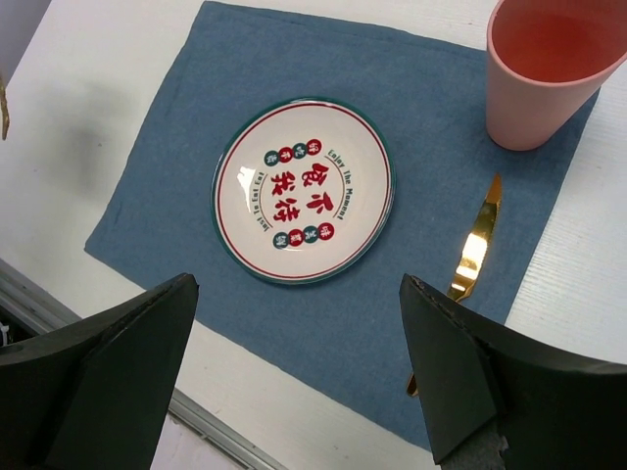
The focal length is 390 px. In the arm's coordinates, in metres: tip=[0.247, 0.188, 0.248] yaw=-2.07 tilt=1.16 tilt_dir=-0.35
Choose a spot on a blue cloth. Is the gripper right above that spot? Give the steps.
Blue cloth: at (331, 332)
Where the gripper would land: (384, 315)
Gap right in the picture ≈ -0.051 m
Gap up in the picture ≈ -0.017 m
Picture right, in the arm's axes = (cos(yaw), sin(yaw)) = (cos(-2.07), sin(-2.07)) = (-0.479, -0.878)
Picture up, in the arm's axes = (-sin(yaw), cos(yaw)) = (0.878, -0.479)
Move = gap right × picture right + gap up × picture up = -0.051 × (-0.479, -0.878) + (-0.017) × (0.878, -0.479) = (0.010, 0.053) m
Goal = tip + move = (0.247, 0.188) + (0.010, 0.053) = (0.257, 0.241) m
Length of the move = √(0.010² + 0.053²) = 0.054 m
Lined up (within 0.02 m)? 0.054 ≥ 0.02, so no
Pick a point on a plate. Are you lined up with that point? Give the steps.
Plate: at (304, 191)
Where the gripper would land: (384, 315)
Gap right in the picture ≈ -0.078 m
Gap up in the picture ≈ 0.129 m
Picture right, in the arm's axes = (cos(yaw), sin(yaw)) = (cos(-2.07), sin(-2.07)) = (-0.479, -0.878)
Picture up, in the arm's axes = (-sin(yaw), cos(yaw)) = (0.878, -0.479)
Move = gap right × picture right + gap up × picture up = -0.078 × (-0.479, -0.878) + 0.129 × (0.878, -0.479) = (0.151, 0.007) m
Goal = tip + move = (0.247, 0.188) + (0.151, 0.007) = (0.398, 0.195) m
Length of the move = √(0.151² + 0.007²) = 0.151 m
Lined up (within 0.02 m)? 0.151 ≥ 0.02, so no
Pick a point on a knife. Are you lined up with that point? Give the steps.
Knife: at (477, 242)
Where the gripper would land: (384, 315)
Gap right in the picture ≈ 0.087 m
Gap up in the picture ≈ 0.064 m
Picture right, in the arm's axes = (cos(yaw), sin(yaw)) = (cos(-2.07), sin(-2.07)) = (-0.479, -0.878)
Picture up, in the arm's axes = (-sin(yaw), cos(yaw)) = (0.878, -0.479)
Move = gap right × picture right + gap up × picture up = 0.087 × (-0.479, -0.878) + 0.064 × (0.878, -0.479) = (0.015, -0.107) m
Goal = tip + move = (0.247, 0.188) + (0.015, -0.107) = (0.262, 0.081) m
Length of the move = √(0.015² + (-0.107)²) = 0.108 m
Lined up (within 0.02 m)? 0.108 ≥ 0.02, so no
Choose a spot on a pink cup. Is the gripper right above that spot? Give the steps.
Pink cup: at (554, 49)
Where the gripper would land: (384, 315)
Gap right in the picture ≈ 0.150 m
Gap up in the picture ≈ 0.198 m
Picture right, in the arm's axes = (cos(yaw), sin(yaw)) = (cos(-2.07), sin(-2.07)) = (-0.479, -0.878)
Picture up, in the arm's axes = (-sin(yaw), cos(yaw)) = (0.878, -0.479)
Move = gap right × picture right + gap up × picture up = 0.150 × (-0.479, -0.878) + 0.198 × (0.878, -0.479) = (0.102, -0.227) m
Goal = tip + move = (0.247, 0.188) + (0.102, -0.227) = (0.349, -0.039) m
Length of the move = √(0.102² + (-0.227)²) = 0.249 m
Lined up (within 0.02 m)? 0.249 ≥ 0.02, so no
